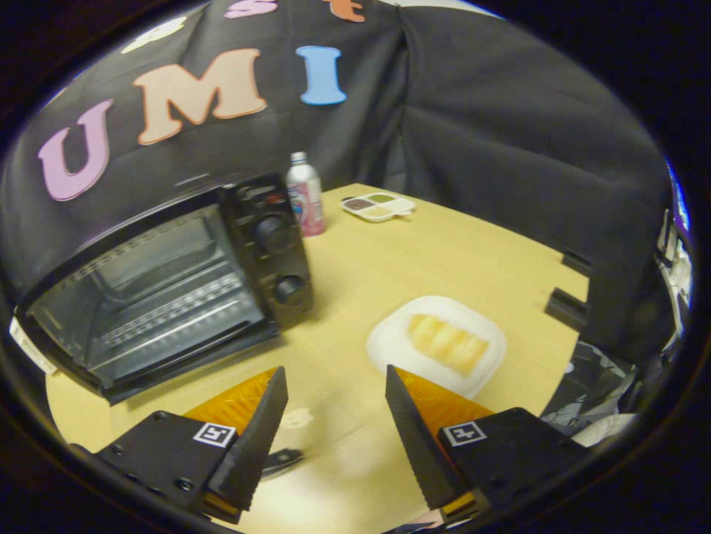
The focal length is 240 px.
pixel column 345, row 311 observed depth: 12.3 in
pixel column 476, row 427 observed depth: 2.4 in
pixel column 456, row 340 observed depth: 8.7 in
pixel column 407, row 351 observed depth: 9.5 in
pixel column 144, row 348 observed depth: 7.7 in
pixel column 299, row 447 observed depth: 6.2 in
